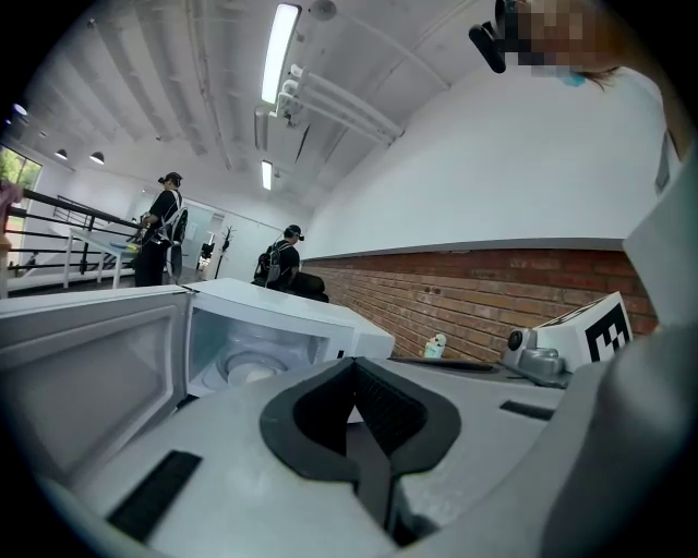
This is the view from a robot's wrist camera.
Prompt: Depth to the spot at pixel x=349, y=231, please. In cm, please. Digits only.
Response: 183

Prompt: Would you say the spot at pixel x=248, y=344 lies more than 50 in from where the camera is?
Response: no

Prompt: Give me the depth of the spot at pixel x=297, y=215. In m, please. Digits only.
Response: 4.36

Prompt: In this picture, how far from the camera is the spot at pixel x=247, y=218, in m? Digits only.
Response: 3.82

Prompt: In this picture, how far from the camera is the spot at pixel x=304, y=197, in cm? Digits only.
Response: 411

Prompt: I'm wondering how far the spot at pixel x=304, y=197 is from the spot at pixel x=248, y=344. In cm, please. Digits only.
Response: 443

